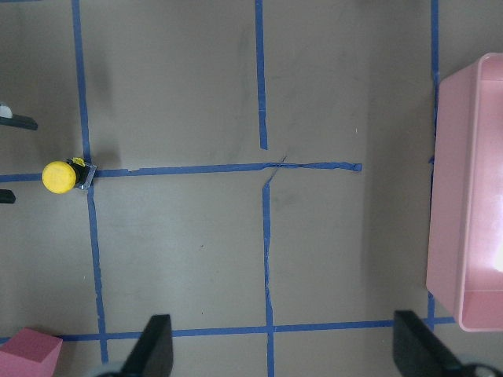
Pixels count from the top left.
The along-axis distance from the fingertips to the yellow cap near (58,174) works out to 26.8 centimetres.
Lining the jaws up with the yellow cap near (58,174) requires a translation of 24.1 centimetres left and 4.7 centimetres up.
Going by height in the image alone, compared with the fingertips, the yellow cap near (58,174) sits higher.
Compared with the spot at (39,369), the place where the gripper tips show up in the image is higher.
